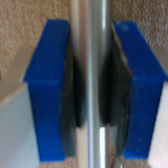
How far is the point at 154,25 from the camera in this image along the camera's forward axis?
0.711 feet
